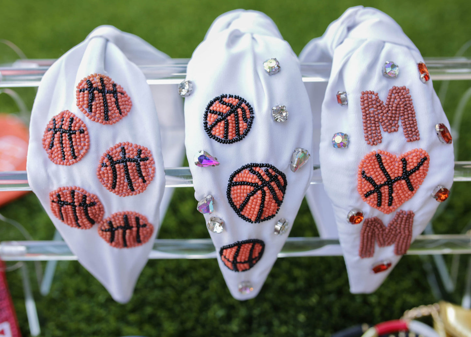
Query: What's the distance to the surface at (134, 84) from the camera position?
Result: Approximately 22.9 cm.
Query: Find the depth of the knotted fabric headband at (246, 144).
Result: Approximately 22.0 cm.
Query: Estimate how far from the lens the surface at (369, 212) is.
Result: Approximately 23.8 cm.
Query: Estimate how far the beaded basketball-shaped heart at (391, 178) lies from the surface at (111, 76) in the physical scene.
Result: Approximately 14.0 cm.
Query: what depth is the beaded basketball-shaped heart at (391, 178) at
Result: Approximately 22.9 cm.
